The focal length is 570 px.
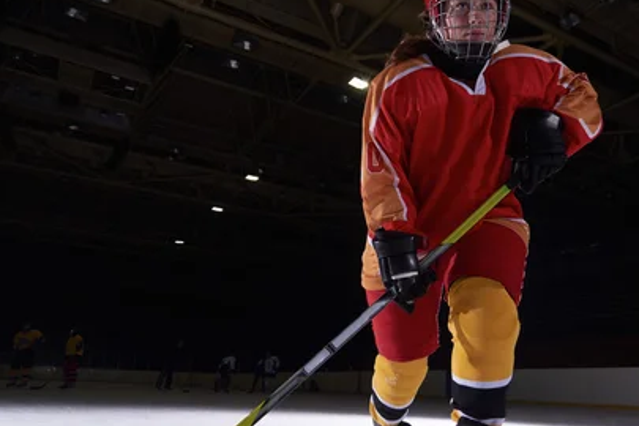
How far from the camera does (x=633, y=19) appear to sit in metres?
6.55

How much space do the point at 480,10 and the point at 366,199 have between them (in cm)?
62

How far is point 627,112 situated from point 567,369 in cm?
457

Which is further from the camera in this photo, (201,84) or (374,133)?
(201,84)

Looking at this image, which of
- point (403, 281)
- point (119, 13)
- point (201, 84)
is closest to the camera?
point (403, 281)

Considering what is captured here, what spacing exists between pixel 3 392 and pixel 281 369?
1113 cm

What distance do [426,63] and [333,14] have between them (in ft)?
18.9

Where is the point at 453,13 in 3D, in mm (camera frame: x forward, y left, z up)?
(1607, -382, 565)

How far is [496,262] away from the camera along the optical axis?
5.24 ft

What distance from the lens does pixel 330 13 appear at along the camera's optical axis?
7244 millimetres

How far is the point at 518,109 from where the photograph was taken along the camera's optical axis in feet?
5.50

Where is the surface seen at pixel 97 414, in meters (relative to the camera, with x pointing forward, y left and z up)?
(4.84, 1.80, -1.64)

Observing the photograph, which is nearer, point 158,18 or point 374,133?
point 374,133

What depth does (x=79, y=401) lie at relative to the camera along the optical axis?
22.2 ft

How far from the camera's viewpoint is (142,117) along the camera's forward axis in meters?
9.75

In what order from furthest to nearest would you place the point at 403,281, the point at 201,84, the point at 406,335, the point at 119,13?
1. the point at 201,84
2. the point at 119,13
3. the point at 406,335
4. the point at 403,281

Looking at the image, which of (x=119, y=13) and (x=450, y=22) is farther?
(x=119, y=13)

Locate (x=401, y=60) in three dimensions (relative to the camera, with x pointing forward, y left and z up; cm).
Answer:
(173, -25, 46)

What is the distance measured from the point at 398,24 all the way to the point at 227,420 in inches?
198

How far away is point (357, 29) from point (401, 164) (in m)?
6.27

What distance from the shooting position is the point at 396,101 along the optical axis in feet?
5.45

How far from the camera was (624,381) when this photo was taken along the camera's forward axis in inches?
345

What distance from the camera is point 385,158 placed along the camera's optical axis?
1.65 metres
